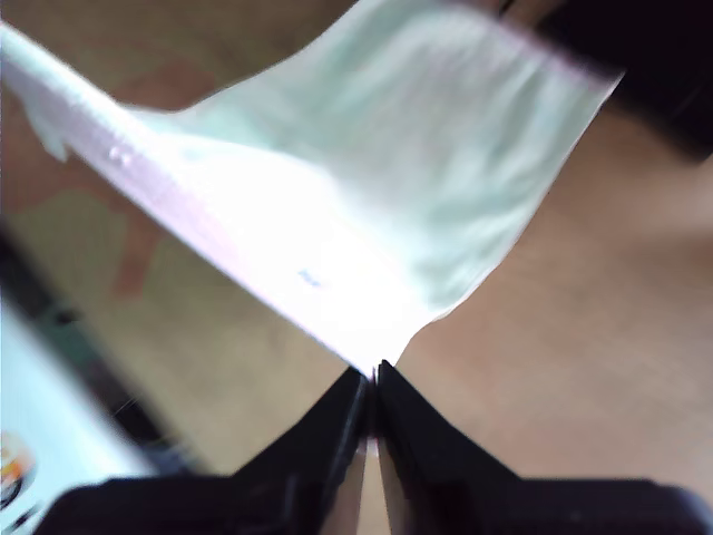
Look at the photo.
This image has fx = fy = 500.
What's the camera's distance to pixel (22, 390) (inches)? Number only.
13.8

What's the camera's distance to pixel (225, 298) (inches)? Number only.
14.5

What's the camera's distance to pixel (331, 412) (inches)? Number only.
3.9

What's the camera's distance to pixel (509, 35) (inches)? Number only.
17.0

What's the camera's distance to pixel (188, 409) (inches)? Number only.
13.6

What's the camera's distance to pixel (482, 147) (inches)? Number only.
15.6

